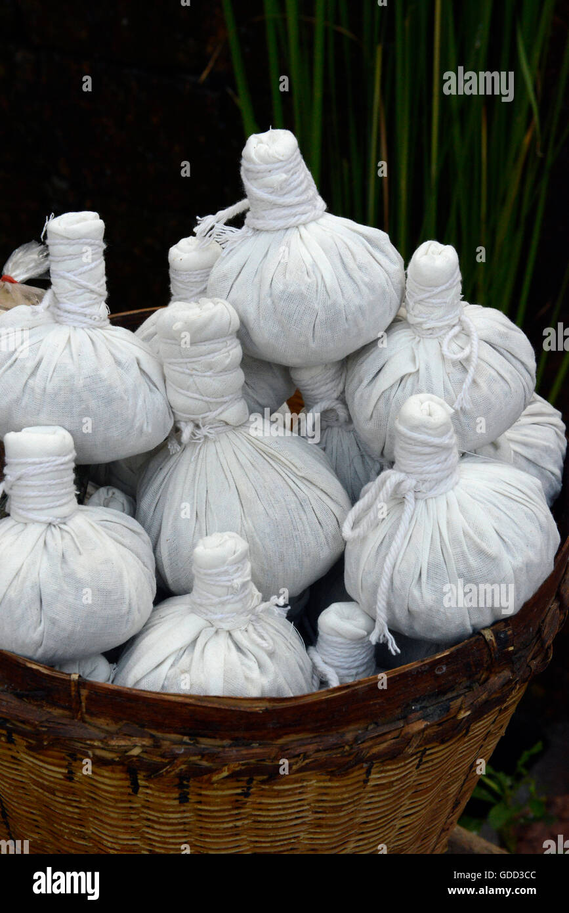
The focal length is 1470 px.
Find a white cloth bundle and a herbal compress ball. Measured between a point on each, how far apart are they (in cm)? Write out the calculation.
White cloth bundle: at (232, 466), depth: about 87.7 cm
Herbal compress ball: at (299, 263), depth: about 85.2 cm
Gap in the image plane: about 12.4 cm
Depth gap = 87.7 - 85.2 = 2.5 cm
Distance = sqrt(gap in the image plane^2 + depth gap^2) = sqrt(12.4^2 + 2.5^2) = 12.6 cm
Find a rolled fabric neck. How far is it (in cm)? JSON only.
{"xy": [203, 363], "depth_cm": 85.0}
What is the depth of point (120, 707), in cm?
77.3
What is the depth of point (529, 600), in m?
0.838
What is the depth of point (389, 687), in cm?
78.9
